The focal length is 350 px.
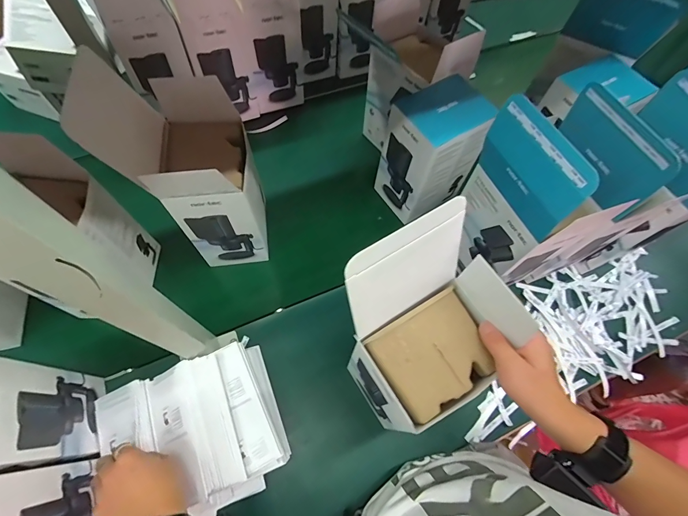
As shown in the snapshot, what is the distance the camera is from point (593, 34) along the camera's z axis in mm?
647

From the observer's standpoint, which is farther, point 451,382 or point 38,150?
point 38,150

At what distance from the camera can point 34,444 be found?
40.5 centimetres

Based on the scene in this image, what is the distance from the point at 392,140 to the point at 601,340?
1.755ft

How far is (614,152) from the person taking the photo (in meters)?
0.455

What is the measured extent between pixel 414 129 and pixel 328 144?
25.09 inches

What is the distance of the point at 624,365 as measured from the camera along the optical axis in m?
0.620

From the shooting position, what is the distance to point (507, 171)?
448 millimetres

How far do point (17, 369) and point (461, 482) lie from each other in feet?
1.733

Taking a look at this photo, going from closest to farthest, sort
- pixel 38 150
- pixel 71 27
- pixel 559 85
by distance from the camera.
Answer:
pixel 38 150 → pixel 71 27 → pixel 559 85

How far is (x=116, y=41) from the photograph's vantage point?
1.993 ft

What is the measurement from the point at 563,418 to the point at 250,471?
40.0cm

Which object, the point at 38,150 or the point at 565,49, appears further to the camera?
the point at 565,49

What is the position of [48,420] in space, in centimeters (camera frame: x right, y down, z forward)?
(-37.1, 20.4, 43.4)

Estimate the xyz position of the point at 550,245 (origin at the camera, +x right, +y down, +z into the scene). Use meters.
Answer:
(0.288, -0.017, 0.481)

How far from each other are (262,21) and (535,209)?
606mm

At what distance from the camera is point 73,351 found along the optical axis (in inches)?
26.80

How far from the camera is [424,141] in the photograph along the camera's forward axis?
55.4 cm

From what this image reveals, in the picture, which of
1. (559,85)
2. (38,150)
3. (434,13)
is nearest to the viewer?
(38,150)

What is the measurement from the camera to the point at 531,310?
66.7 centimetres

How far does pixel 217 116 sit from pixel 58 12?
29.6 centimetres

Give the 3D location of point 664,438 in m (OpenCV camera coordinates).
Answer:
(0.804, 0.452, 0.866)

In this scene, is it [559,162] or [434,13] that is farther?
[434,13]
